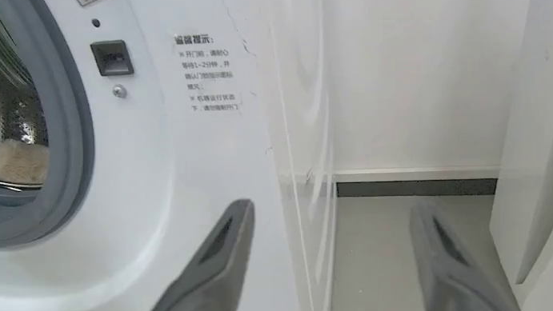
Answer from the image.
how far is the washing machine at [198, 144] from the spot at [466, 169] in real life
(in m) 0.726
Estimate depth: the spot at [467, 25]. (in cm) 68.3
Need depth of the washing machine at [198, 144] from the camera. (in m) 0.273
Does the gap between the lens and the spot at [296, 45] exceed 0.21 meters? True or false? True.
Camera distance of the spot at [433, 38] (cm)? 70.8
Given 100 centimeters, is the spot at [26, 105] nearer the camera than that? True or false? True.
